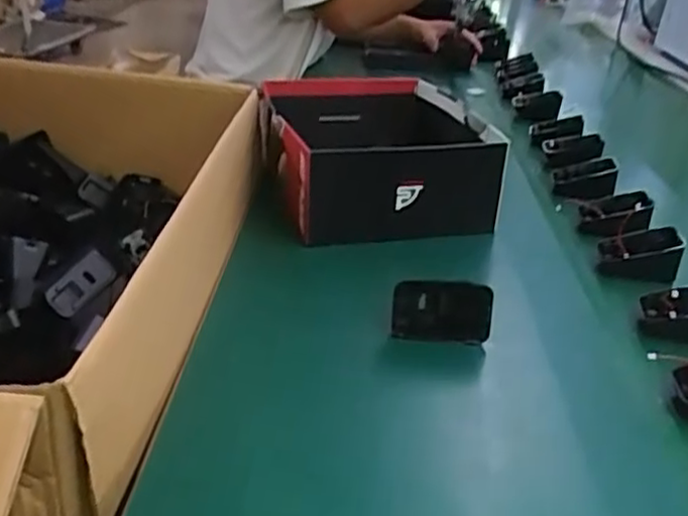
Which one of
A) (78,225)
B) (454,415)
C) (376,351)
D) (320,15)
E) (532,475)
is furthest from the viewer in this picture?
(320,15)

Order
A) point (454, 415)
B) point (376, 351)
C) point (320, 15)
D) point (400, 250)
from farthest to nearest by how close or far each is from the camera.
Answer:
point (320, 15) → point (400, 250) → point (376, 351) → point (454, 415)

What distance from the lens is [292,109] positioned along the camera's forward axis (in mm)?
803

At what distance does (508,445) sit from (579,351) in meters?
0.120

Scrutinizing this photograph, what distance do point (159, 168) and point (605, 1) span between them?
161.2 centimetres

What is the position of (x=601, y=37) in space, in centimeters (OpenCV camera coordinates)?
(74.6, -63.8, 206.4)

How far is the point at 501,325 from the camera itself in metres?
0.534

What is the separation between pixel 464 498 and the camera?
0.387m

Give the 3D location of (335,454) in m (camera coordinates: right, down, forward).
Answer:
(-0.005, 0.119, 0.431)

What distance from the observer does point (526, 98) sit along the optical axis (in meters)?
1.108

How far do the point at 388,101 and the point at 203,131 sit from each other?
0.704 feet

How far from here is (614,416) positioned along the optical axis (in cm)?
45.3

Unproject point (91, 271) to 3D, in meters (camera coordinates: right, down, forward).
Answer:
(-0.221, 0.012, 0.624)

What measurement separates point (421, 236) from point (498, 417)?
0.261 m

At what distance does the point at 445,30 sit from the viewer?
4.560ft

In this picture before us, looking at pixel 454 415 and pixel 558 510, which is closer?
pixel 558 510

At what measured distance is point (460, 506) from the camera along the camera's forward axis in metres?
0.383

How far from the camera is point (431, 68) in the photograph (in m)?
1.416

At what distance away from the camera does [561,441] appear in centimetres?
42.4

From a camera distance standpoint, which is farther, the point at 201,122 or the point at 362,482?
the point at 201,122

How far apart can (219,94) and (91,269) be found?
9.25 inches

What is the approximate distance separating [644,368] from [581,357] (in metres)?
0.048

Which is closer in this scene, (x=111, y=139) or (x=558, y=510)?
(x=558, y=510)
